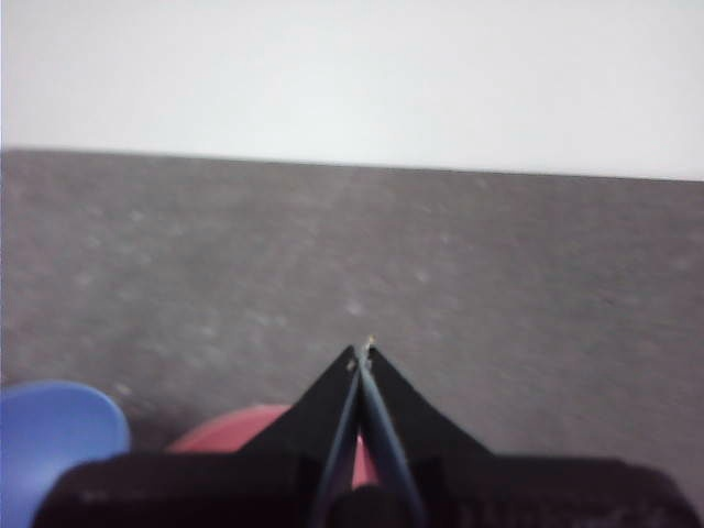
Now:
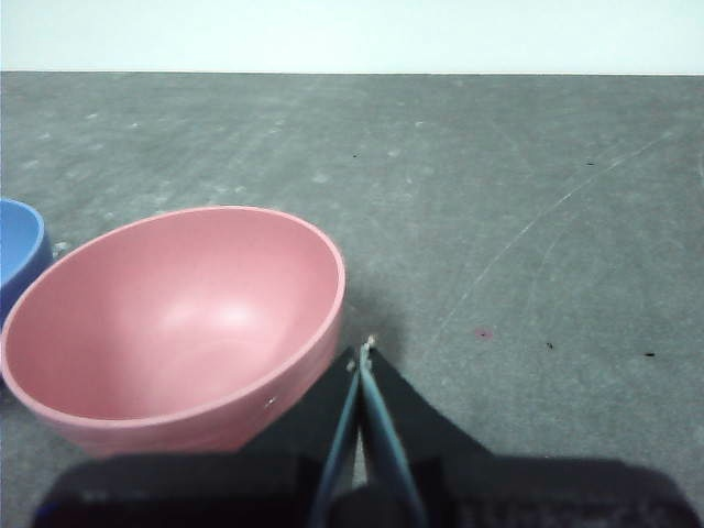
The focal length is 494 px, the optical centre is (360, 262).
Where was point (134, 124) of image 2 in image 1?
[178, 230]
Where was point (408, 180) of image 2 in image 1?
[438, 316]
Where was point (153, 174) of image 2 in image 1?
[200, 297]
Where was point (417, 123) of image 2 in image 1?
[444, 238]
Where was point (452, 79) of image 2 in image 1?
[476, 178]
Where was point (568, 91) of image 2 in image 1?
[588, 200]
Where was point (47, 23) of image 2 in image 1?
[90, 109]
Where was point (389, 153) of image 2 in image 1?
[418, 278]
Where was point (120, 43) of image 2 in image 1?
[159, 130]
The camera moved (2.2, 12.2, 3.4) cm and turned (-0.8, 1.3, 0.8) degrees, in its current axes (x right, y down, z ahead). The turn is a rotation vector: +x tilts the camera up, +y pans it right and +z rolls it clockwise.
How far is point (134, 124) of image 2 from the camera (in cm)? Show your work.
Match in image 1: (178, 230)
Lens distortion: small
With the camera's turn undone = (178, 230) rotated by (0.8, -1.3, -0.8) degrees = (164, 225)
Shift in y = 225 - 124 = 101 px
Pixels from centre = 225 - 262 = -37 px
Depth = (focal length · move down - pixels from centre · move ahead) / shift = (494 · 12.2 - (-37) · 3.4) / 101 = (6026.8 - (-125.8)) / 101 = 6152.6 / 101 = 60.9 cm
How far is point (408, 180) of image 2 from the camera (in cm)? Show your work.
Match in image 1: (438, 316)
Lens distortion: small
With the camera's turn undone = (438, 316) rotated by (0.8, -1.3, -0.8) degrees = (427, 308)
Shift in y = 308 - 180 = 128 px
Pixels from centre = 308 - 262 = 46 px
Depth = (focal length · move down - pixels from centre · move ahead) / shift = (494 · 12.2 - 46 · 3.4) / 128 = (6026.8 - 156.4) / 128 = 5870.4 / 128 = 45.9 cm
